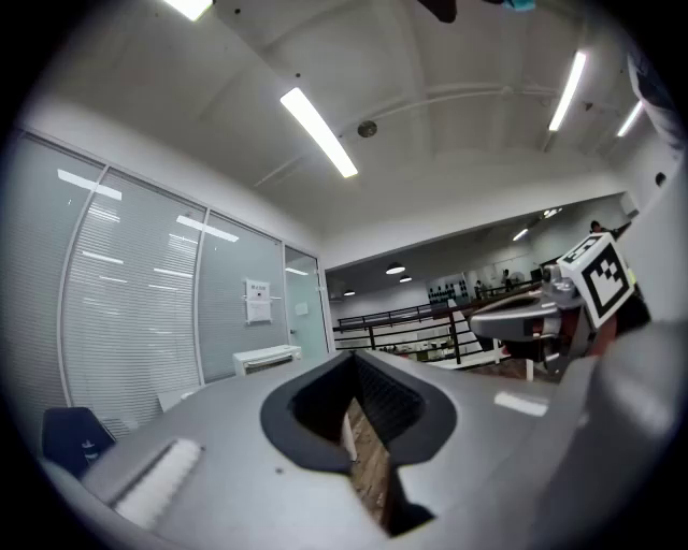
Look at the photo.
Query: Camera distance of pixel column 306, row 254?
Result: Around 2.7 metres.
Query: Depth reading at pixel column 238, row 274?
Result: Around 1.5 metres.
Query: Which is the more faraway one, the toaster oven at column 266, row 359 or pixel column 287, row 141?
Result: Pixel column 287, row 141.
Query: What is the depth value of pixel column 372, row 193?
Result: Around 2.9 metres.
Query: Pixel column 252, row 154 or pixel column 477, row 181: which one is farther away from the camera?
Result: Pixel column 477, row 181.
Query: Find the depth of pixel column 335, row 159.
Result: Around 1.5 metres.
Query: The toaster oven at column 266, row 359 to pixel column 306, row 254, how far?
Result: Around 2.1 metres.
